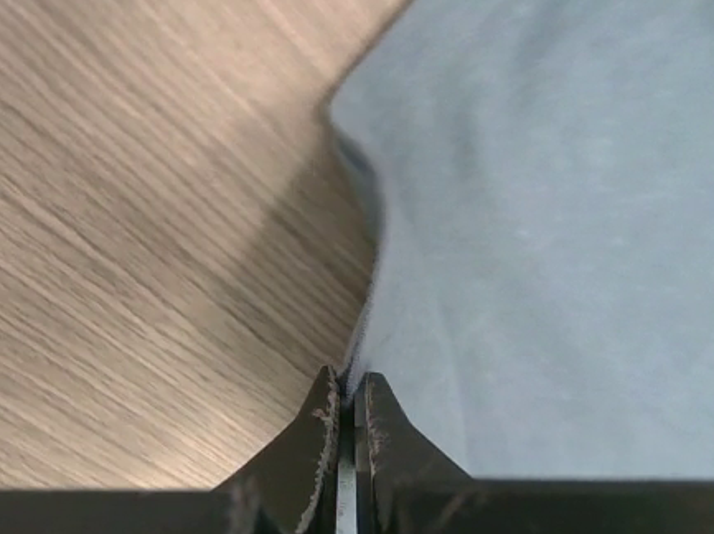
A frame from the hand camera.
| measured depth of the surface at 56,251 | 6.8 inches |
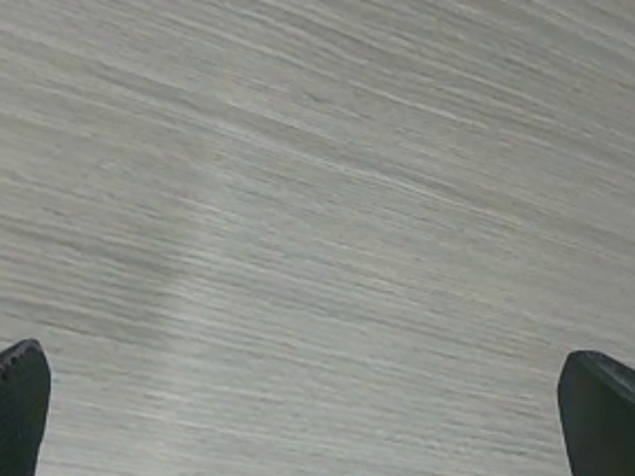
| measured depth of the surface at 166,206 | 13.4 inches |
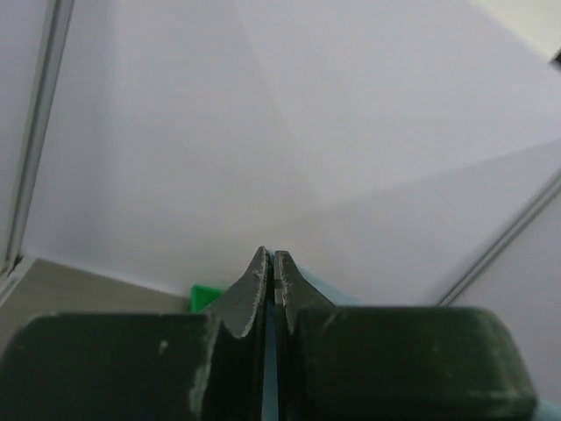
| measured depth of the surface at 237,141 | 29.5 inches |
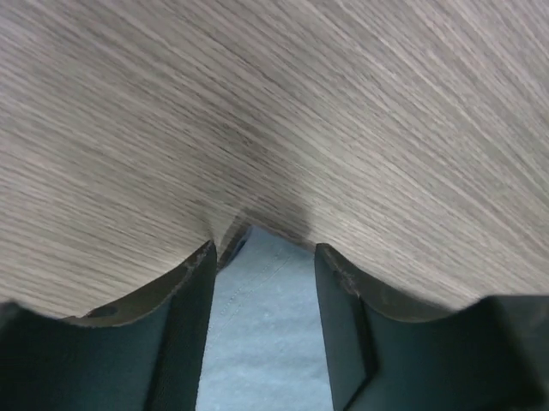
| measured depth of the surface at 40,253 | 5.3 inches |
